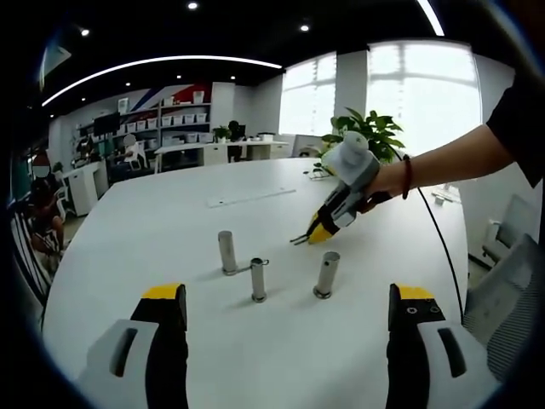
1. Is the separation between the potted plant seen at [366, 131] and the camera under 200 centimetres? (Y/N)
Y
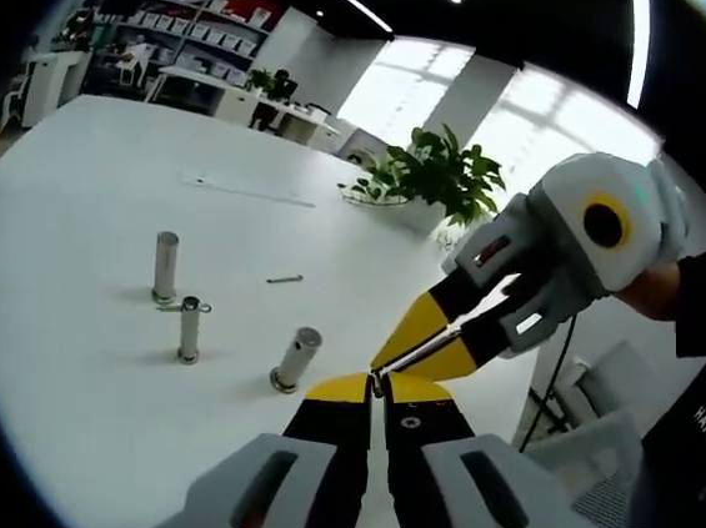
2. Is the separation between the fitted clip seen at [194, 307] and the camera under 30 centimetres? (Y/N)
Y
